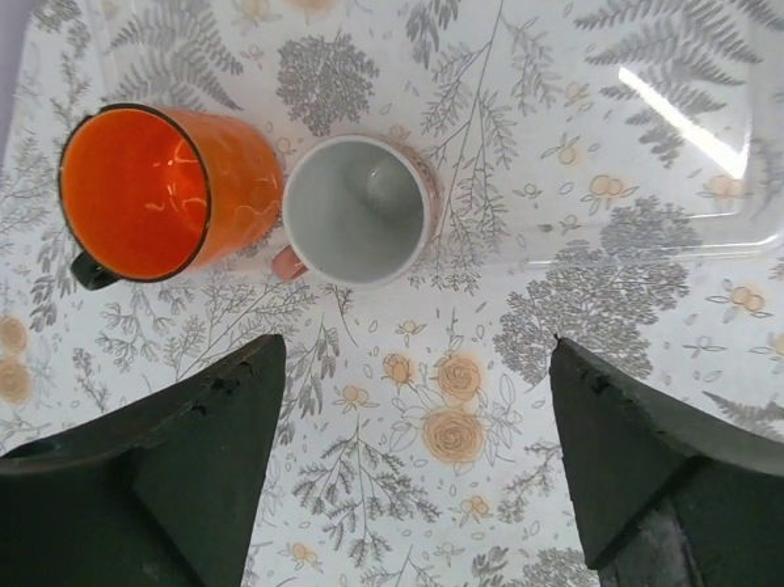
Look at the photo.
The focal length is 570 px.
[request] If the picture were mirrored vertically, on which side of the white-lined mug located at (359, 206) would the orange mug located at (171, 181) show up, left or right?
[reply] left
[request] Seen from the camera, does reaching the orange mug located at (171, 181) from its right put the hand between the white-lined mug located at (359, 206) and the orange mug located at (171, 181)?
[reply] yes
